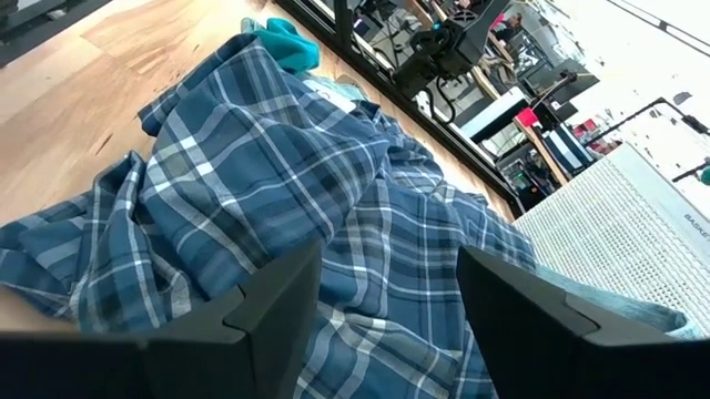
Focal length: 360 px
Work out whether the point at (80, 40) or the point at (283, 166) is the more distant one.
the point at (80, 40)
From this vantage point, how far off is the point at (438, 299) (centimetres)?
approx. 16.2 centimeters
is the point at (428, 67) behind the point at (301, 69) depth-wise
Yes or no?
yes
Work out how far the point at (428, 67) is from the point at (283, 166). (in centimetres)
approx. 51.1 centimeters
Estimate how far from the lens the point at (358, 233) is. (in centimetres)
approx. 15.8 centimeters
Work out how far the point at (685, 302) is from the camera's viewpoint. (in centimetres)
approx. 27.5 centimeters
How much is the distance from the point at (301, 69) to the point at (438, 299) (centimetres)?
approx. 19.4 centimeters
